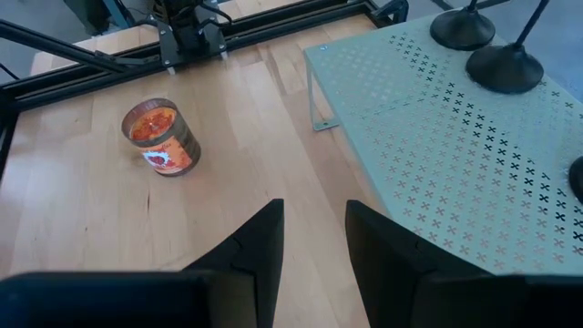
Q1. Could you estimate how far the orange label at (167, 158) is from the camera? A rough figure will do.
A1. Approx. 16 in.

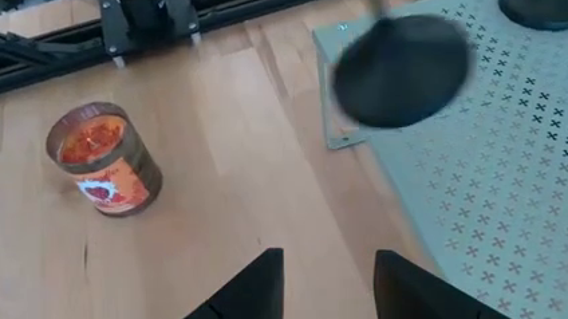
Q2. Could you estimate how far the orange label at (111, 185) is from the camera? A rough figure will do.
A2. Approx. 16 in.

